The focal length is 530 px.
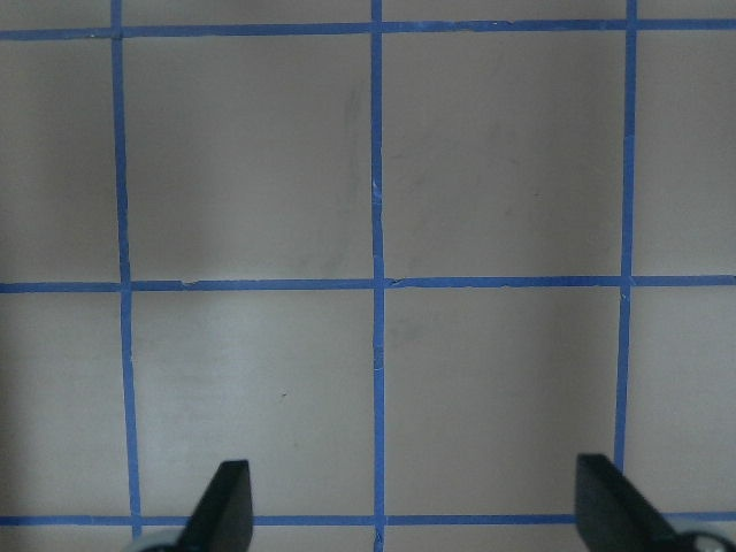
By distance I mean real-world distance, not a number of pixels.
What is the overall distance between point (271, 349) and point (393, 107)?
0.258m

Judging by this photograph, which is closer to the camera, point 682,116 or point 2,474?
point 682,116

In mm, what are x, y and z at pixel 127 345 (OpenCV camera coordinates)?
(-241, 71, 517)

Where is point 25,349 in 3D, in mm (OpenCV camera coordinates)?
(-341, 75, 517)

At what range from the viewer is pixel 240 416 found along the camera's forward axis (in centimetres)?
52.1

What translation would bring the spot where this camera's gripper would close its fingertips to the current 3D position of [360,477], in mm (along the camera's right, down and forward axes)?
(-25, 143, 366)

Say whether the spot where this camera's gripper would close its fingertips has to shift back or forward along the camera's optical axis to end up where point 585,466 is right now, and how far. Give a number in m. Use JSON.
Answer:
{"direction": "back", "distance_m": 0.021}

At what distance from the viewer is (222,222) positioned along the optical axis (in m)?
0.506

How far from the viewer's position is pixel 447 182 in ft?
1.646

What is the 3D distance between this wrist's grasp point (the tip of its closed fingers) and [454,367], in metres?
0.364

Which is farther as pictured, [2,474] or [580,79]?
[2,474]

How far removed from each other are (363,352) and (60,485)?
333 mm

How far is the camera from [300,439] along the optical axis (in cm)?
52.3

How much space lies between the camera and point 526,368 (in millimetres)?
515

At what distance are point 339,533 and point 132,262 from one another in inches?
13.19

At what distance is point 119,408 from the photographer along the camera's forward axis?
0.522 meters

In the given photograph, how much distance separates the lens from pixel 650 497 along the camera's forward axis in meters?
0.525

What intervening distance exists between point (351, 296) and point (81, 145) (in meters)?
0.293

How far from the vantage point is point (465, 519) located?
0.528 m

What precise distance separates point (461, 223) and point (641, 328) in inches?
7.91

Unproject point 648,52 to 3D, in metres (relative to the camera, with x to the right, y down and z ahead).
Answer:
(0.253, -0.204, 0.491)

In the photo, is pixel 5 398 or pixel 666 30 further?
pixel 5 398

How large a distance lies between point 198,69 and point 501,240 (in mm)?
327

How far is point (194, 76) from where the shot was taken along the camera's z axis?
496 millimetres

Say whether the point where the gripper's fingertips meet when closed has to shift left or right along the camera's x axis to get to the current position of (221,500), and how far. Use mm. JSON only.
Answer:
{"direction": "left", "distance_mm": 46}
